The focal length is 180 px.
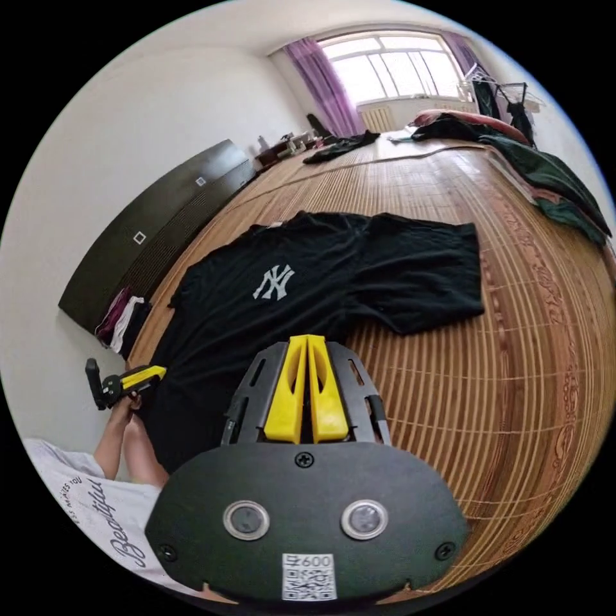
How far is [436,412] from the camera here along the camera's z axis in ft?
0.517

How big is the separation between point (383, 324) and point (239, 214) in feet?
3.162

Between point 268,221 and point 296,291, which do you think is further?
point 268,221

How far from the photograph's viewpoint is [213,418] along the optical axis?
273 mm

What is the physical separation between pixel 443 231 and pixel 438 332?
0.213 meters

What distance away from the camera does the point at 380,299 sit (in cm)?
25.8

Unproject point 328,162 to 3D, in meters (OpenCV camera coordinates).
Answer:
(0.111, -0.854, 0.781)

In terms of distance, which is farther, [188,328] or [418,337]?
[188,328]

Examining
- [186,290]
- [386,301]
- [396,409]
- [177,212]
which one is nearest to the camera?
[396,409]

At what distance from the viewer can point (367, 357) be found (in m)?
0.231

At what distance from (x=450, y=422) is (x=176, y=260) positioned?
1.773 m

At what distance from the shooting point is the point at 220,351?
350mm

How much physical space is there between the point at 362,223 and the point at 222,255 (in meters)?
0.513

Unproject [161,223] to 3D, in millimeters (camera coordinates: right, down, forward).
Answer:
(-1231, -785, 1093)

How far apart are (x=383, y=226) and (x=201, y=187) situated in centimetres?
188.7

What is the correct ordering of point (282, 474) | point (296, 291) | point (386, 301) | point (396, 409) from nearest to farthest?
point (282, 474) < point (396, 409) < point (386, 301) < point (296, 291)

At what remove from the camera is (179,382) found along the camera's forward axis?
0.359 m

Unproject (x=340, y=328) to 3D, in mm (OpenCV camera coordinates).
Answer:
(47, 16, 263)

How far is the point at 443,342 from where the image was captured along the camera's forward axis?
0.643ft

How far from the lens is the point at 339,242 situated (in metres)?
0.370

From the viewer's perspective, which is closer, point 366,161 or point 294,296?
point 294,296

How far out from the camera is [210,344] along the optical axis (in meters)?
0.375

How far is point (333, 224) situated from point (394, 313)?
0.288 m
